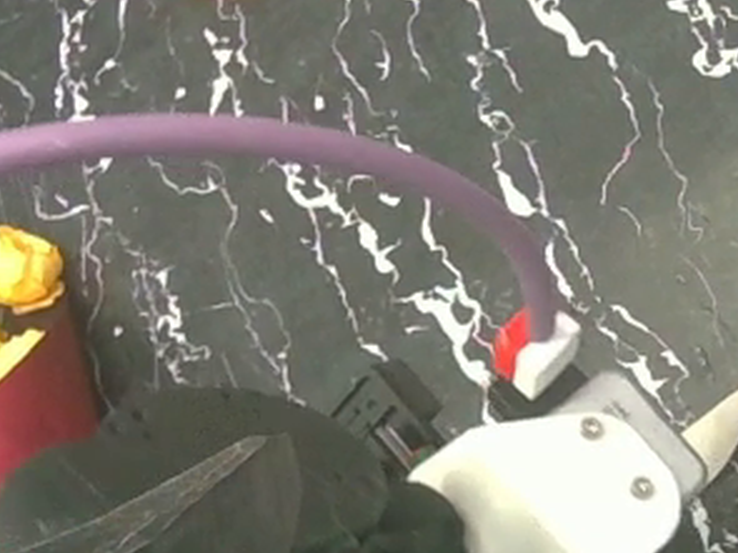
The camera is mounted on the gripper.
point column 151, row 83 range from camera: 60.8 cm.
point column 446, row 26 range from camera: 50.8 cm.
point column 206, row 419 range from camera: 22.5 cm.
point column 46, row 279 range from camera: 59.3 cm.
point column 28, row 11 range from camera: 67.7 cm.
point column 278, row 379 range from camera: 51.8 cm.
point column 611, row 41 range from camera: 45.7 cm.
